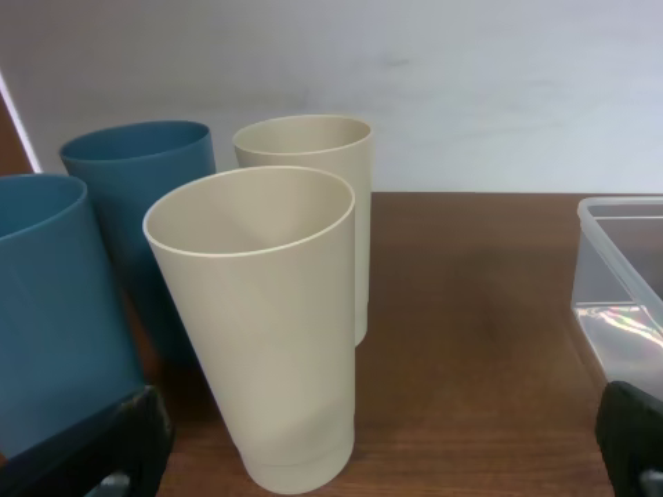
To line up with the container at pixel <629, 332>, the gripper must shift right.
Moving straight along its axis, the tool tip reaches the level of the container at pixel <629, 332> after 16.9 centimeters.
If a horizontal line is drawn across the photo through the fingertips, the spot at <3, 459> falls below it.
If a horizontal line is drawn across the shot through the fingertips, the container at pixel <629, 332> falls above it.
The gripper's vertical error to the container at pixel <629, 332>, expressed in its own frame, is 10.5 centimeters down.
